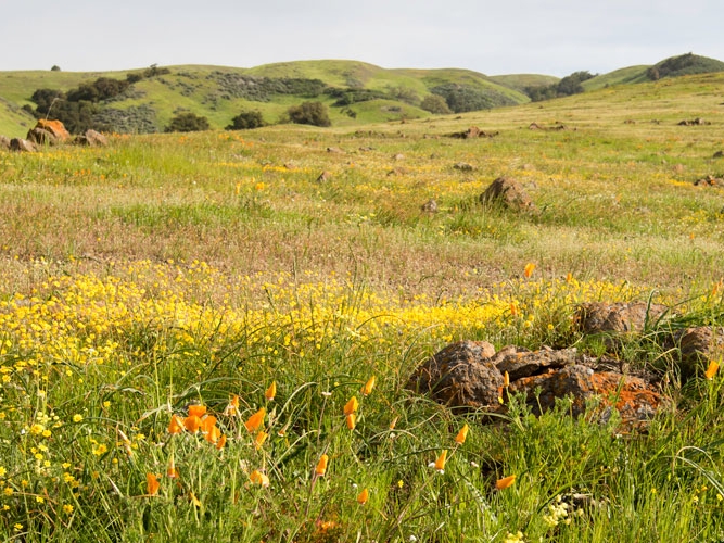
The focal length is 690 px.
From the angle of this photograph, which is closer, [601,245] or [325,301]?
[325,301]

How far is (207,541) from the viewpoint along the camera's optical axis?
2259mm

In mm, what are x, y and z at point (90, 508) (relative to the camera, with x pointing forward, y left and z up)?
(2668, 951, -849)

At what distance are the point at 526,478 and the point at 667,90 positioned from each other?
75795 mm

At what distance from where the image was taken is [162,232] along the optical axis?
30.7ft

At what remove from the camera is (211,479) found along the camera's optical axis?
248 centimetres

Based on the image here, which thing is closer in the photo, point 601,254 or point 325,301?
point 325,301

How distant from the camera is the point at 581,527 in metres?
2.62

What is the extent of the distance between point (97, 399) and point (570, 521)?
2.14 m

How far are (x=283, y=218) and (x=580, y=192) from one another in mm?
8917

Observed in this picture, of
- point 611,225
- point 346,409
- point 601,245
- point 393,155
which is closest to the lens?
point 346,409

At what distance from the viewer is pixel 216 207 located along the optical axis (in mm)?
10622

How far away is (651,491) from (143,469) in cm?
193

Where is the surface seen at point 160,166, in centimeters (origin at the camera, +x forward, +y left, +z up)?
(1548, 416, 221)

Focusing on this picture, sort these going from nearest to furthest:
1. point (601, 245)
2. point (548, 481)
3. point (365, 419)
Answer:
point (548, 481)
point (365, 419)
point (601, 245)

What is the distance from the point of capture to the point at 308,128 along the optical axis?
151ft

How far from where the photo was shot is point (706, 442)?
302 centimetres

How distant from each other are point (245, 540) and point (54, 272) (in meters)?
5.51

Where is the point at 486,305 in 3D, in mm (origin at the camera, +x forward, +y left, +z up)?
(6075, -1119, -305)

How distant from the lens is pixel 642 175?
22.0 m

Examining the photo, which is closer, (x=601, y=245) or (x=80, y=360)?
(x=80, y=360)

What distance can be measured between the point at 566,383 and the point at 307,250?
5.58 m

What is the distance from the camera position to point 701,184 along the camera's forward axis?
20.1 m
